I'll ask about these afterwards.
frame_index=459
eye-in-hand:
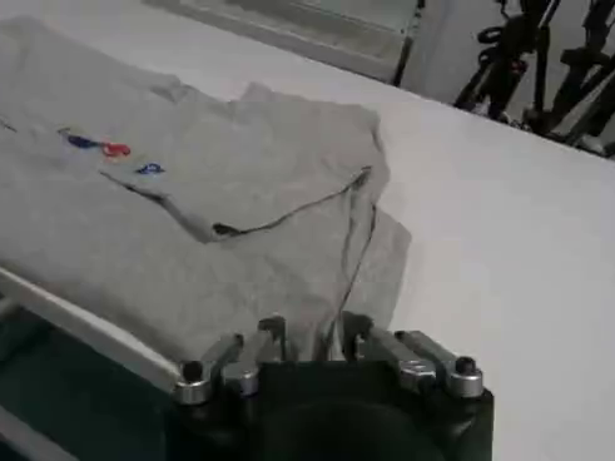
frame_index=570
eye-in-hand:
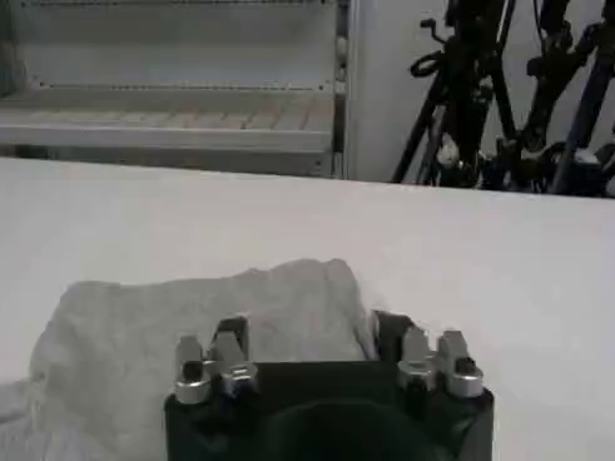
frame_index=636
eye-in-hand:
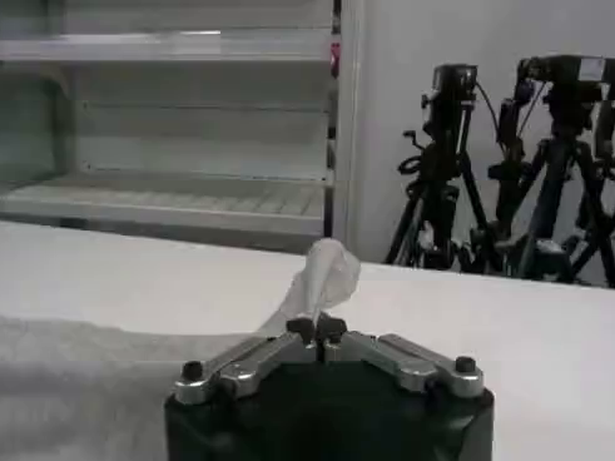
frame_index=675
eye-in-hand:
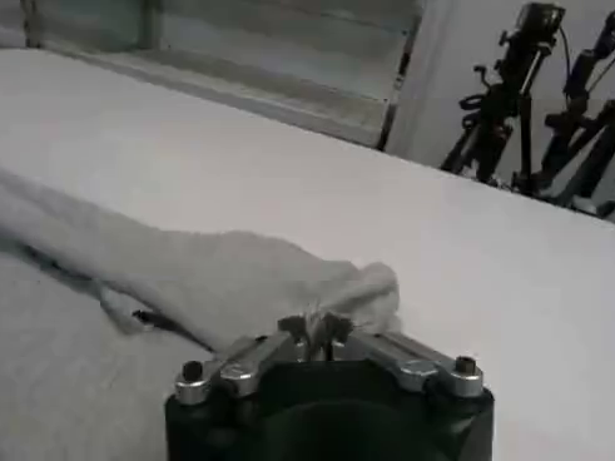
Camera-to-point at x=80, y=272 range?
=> The camera sees the point at x=80, y=272 at a depth of 10.9 inches.
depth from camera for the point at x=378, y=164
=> Along the camera's viewing axis, the point at x=378, y=164 is 23.1 inches out.
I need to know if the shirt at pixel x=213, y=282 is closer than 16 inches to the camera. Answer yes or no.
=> Yes.
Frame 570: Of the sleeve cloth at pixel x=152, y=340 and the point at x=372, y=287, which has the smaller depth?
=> Between the point at x=372, y=287 and the sleeve cloth at pixel x=152, y=340, the nearer to the camera turns out to be the sleeve cloth at pixel x=152, y=340.
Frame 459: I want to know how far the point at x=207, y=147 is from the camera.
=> Looking through the camera, the point at x=207, y=147 is about 16.3 inches away.
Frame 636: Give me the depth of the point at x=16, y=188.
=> The range from the camera to the point at x=16, y=188 is 46.6 inches.
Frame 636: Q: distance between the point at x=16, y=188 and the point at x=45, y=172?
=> The Euclidean distance from the point at x=16, y=188 to the point at x=45, y=172 measures 5.5 inches.
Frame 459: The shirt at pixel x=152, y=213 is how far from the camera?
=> In camera coordinates, the shirt at pixel x=152, y=213 has a depth of 12.7 inches.
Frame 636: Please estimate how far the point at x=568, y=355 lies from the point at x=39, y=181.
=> The point at x=568, y=355 and the point at x=39, y=181 sit about 55.8 inches from each other.
